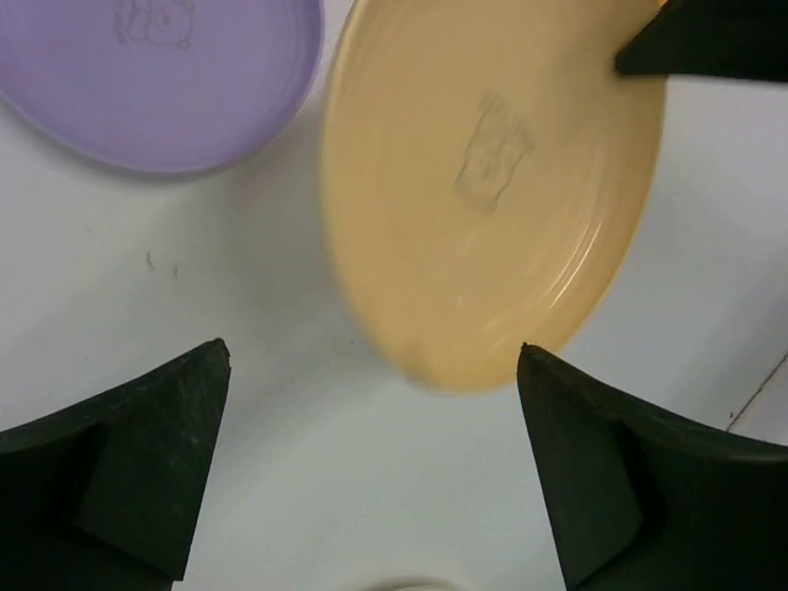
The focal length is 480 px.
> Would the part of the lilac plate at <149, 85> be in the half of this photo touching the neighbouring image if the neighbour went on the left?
Yes.
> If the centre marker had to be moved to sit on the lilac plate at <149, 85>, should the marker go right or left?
Left.
